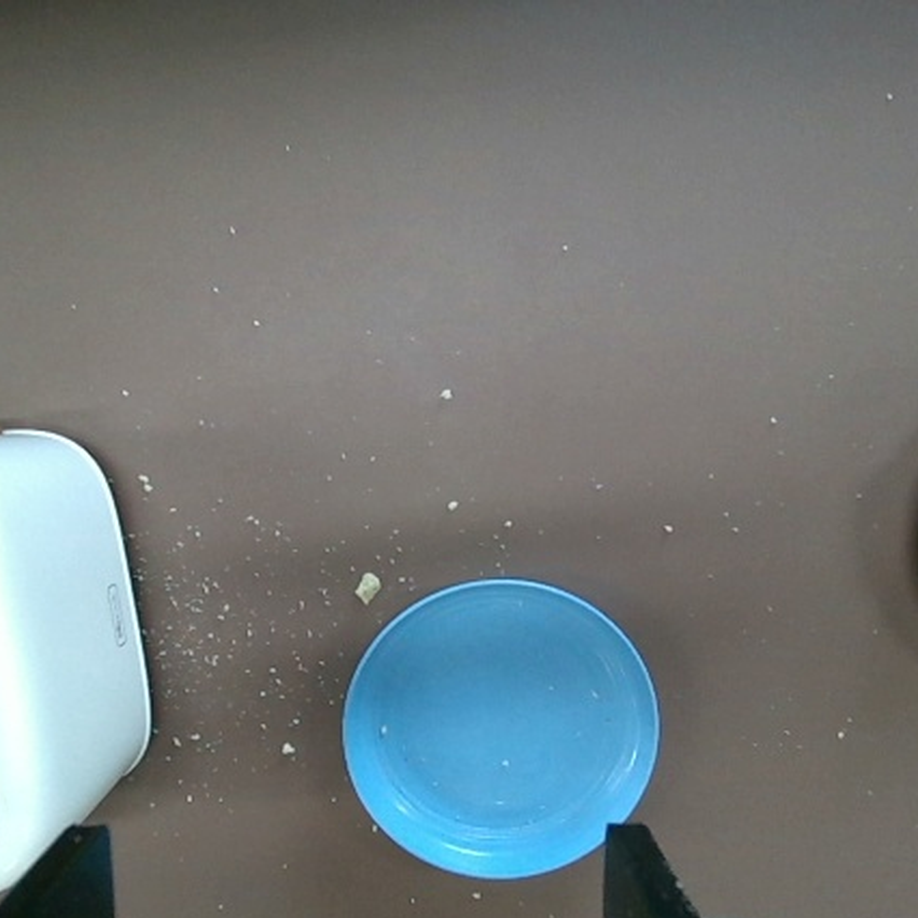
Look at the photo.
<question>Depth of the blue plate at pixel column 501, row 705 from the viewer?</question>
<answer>54.1 centimetres.</answer>
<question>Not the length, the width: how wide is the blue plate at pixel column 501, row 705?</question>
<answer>Approximately 19.9 centimetres.</answer>
